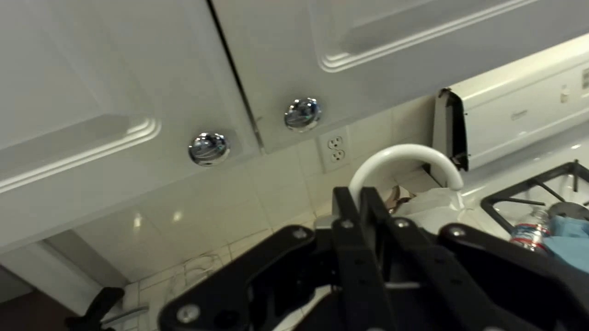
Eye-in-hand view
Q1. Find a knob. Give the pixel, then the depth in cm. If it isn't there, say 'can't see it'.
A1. column 302, row 115, 26.5 cm

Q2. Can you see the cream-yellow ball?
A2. No.

